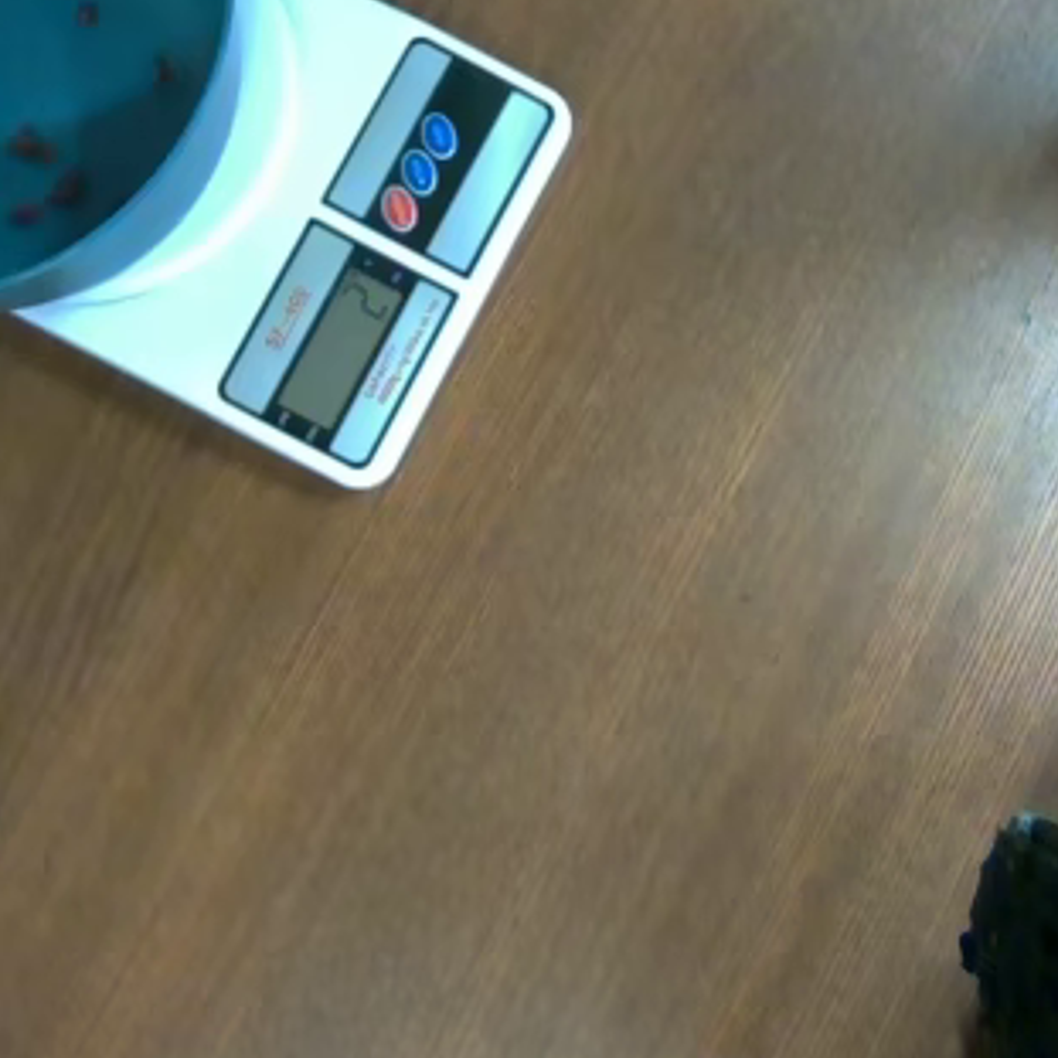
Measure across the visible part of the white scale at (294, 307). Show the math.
Physical span ≈ 15.1 cm
Edges: (199, 408), (406, 17)
Span in pixels = √((406 - 199)² + (408 - 17)²) = 442 px
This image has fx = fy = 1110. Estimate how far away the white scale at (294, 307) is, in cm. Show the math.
Depth = focal length · physical span / span in pixels = 1110 · 15.1 / 442 = 37.9 cm
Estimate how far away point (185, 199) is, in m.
0.337
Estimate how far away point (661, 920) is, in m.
0.355
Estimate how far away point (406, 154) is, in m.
0.373
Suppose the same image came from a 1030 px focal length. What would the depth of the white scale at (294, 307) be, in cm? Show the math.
Depth = focal length · physical span / span in pixels = 1030 · 15.1 / 442 = 35.2 cm
